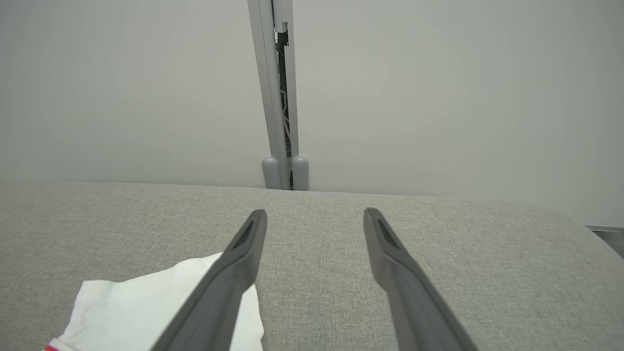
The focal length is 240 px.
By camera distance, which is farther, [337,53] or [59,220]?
[337,53]

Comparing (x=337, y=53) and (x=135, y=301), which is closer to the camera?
(x=135, y=301)

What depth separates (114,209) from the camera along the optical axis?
267 mm

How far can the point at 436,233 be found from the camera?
23.9 centimetres

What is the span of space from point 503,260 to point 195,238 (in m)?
0.286

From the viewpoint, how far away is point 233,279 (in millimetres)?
74

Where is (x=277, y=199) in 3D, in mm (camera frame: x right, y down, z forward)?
(-42, 6, 286)

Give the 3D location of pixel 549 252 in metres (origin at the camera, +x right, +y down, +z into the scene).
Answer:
(0.227, 0.055, 0.222)

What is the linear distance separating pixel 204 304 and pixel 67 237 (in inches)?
10.80

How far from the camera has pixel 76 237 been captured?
0.232 metres

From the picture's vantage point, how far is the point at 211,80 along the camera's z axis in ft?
1.389

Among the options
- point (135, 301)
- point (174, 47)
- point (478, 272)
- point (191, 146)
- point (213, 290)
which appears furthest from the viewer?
point (191, 146)

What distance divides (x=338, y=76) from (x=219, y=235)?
0.330 m

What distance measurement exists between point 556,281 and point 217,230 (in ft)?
1.010

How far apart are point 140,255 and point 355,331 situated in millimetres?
195

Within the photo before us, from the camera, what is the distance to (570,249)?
0.737ft

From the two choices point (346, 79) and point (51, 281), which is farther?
point (346, 79)

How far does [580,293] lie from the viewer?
18.7 centimetres

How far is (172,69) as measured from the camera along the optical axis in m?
0.414

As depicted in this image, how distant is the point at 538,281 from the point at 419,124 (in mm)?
328

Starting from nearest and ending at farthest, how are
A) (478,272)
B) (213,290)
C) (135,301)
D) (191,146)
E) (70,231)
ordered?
(213,290), (135,301), (478,272), (70,231), (191,146)

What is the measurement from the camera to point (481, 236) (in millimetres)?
237

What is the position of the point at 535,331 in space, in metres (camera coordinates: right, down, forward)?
(0.161, 0.099, 0.165)
